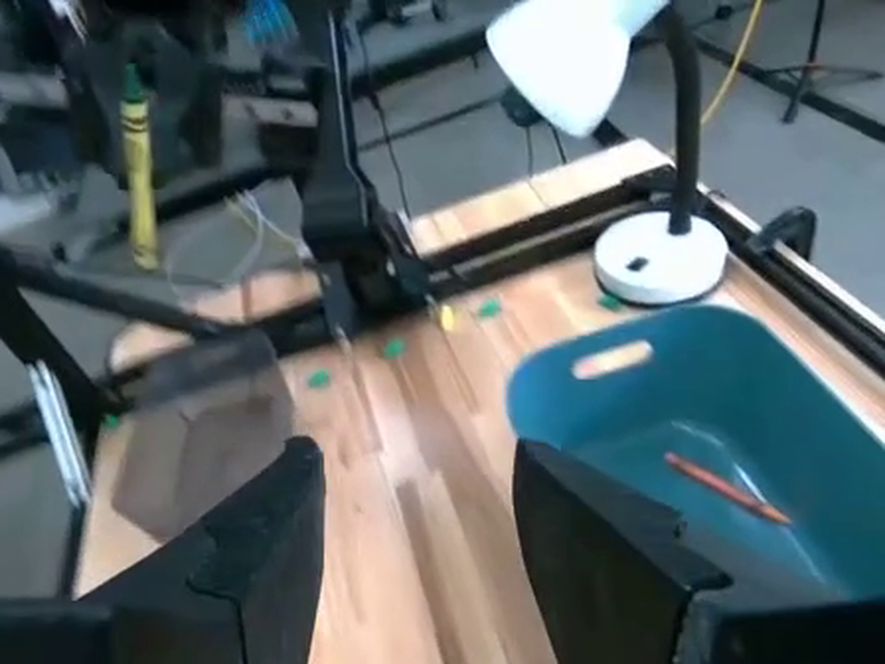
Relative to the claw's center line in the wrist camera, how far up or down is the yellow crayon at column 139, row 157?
40 millimetres up

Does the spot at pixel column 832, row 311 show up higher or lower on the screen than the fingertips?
Higher

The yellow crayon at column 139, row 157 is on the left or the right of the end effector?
Left

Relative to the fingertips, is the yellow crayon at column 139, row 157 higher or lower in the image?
Higher

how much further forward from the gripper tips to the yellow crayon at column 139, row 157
Approximately 187 millimetres

